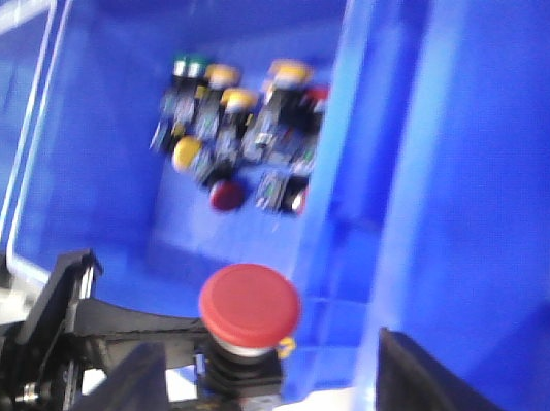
Question: Give me the depth of the red button near [249, 303]. [cm]
Answer: 18.8

Question: Quick check: width of the red button near [249, 303], in cm?
Answer: 3.8

